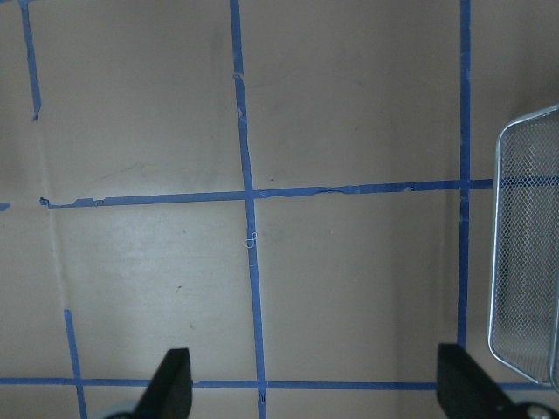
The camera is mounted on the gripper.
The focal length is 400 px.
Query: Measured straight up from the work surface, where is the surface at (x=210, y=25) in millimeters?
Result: 0 mm
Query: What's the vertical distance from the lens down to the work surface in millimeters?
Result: 455 mm
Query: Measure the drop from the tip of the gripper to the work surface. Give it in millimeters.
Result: 308 mm
